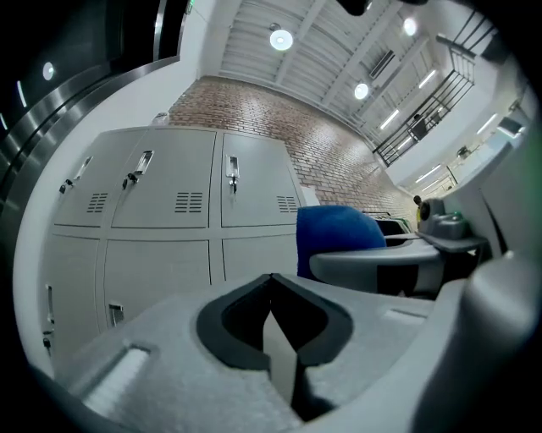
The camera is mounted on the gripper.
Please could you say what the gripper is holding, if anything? The gripper doesn't appear to be holding anything.
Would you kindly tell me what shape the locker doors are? Rectangular
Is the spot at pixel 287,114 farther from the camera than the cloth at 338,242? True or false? True.
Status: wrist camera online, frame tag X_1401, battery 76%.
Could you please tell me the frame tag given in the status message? X_1401
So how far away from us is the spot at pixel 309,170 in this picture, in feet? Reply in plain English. The z-distance from the camera to the spot at pixel 309,170 is 4.4 ft.
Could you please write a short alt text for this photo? A wide-angle view past a gripper shows grey metal lockers, a brick wall and a white ceiling with lights.
